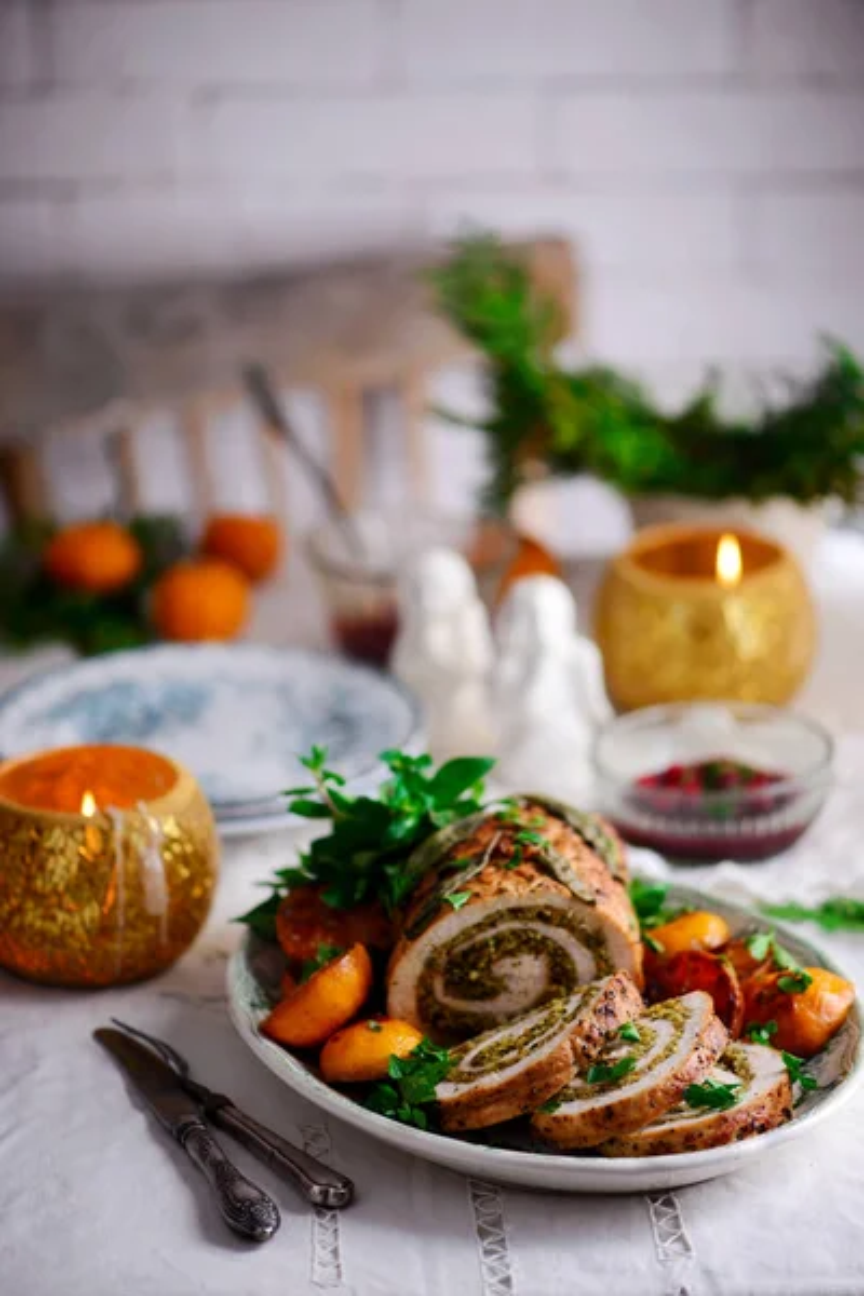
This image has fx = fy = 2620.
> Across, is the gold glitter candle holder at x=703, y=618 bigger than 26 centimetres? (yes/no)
no
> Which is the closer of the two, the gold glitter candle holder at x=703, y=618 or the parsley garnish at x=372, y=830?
the parsley garnish
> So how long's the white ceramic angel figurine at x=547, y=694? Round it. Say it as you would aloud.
twelve centimetres
